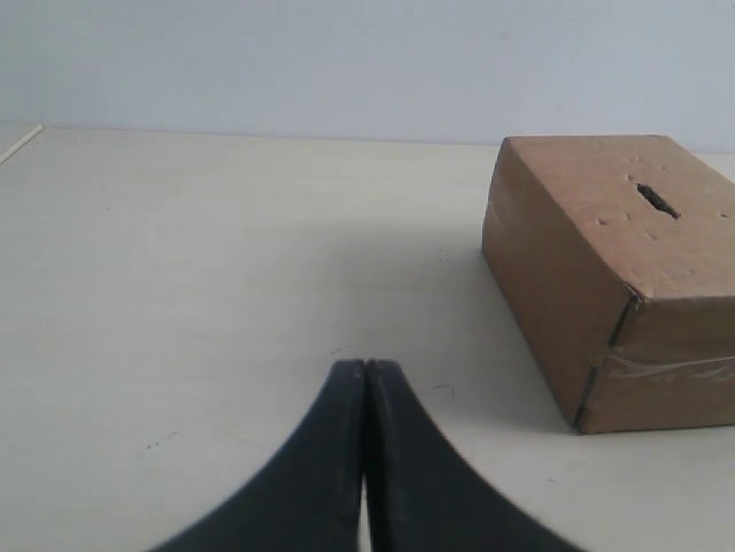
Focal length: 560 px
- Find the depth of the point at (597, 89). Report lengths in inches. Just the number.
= 25.3
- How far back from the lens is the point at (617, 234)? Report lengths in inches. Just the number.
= 12.4
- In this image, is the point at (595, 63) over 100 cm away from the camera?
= No
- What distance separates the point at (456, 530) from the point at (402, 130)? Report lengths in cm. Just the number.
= 63.2
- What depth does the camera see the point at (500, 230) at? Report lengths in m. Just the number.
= 0.434
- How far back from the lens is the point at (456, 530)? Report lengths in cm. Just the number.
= 6.2
